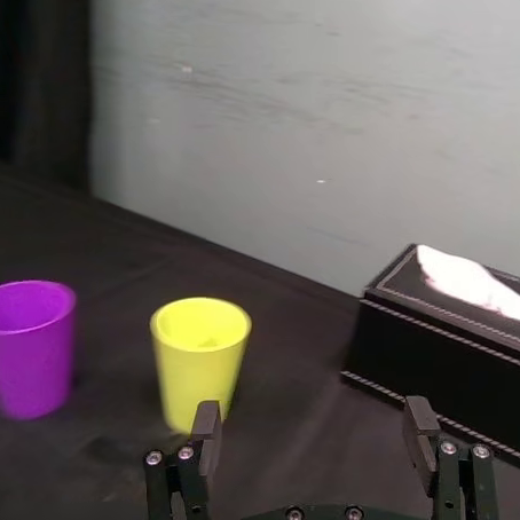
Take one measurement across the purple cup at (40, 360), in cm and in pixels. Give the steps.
Physical size ≈ 9.5 cm
Endpoints: (5, 284), (61, 405)
Size in pixels = √((61 − 5)² + (405 − 284)²) = 133 px
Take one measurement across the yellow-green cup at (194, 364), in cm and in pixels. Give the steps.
Physical size ≈ 5.8 cm
Endpoints: (157, 370), (242, 357)
Size in pixels = √((242 − 157)² + (370 − 357)²) = 86 px
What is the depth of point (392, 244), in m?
0.76
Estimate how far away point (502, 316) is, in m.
0.34
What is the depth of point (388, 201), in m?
0.73
